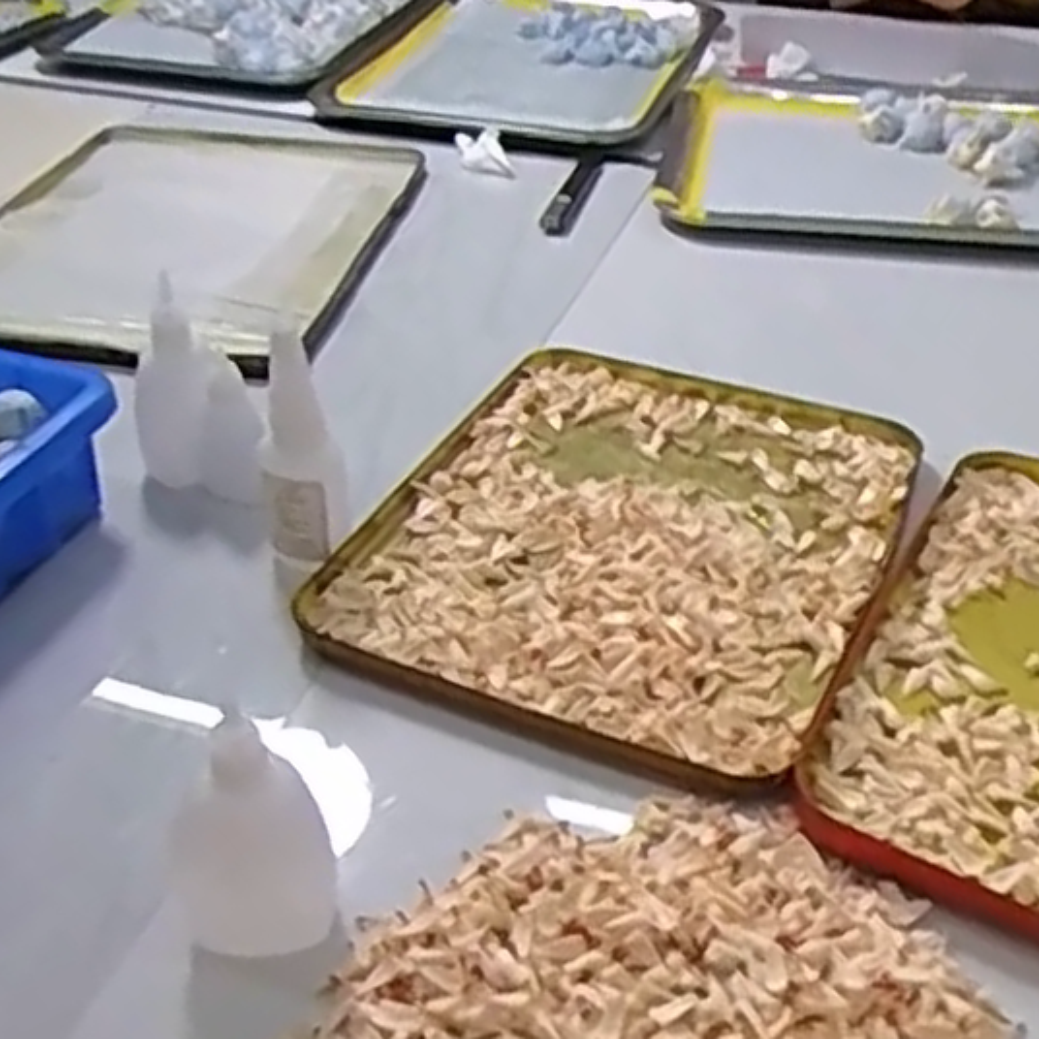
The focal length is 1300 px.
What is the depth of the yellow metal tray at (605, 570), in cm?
55.3
